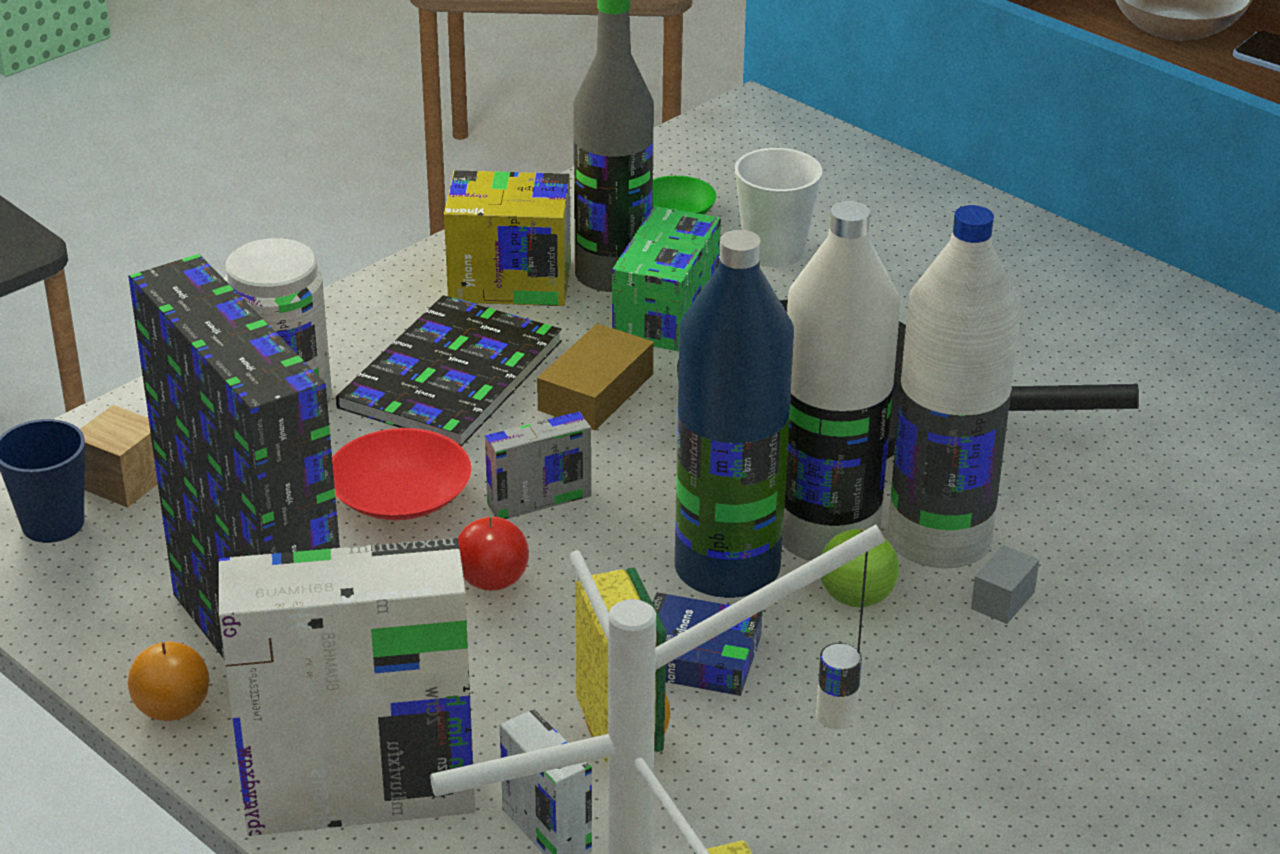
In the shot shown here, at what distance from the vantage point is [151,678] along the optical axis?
1.714m

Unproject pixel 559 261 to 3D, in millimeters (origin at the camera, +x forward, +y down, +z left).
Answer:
(2194, -157, 77)

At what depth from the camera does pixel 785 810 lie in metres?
1.677

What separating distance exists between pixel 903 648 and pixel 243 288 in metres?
0.642

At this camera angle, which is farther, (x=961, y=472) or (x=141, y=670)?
(x=961, y=472)

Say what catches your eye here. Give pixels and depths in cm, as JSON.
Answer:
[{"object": "bottle", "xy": [839, 386], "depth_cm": 180.4}]

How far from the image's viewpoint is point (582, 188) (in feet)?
7.198

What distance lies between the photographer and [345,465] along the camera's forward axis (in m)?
1.984

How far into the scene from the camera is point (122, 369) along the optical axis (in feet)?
11.558

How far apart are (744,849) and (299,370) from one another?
0.488m

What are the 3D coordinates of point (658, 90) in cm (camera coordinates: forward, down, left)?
(428.3, -62.4, -3.4)

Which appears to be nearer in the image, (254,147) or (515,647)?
(515,647)

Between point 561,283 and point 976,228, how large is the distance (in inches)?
22.30

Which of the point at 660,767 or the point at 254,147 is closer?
the point at 660,767

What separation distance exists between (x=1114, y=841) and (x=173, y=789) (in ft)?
2.241

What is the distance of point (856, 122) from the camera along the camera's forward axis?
8.272ft

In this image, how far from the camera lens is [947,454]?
183.7 cm

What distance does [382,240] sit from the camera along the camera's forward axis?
151.10 inches
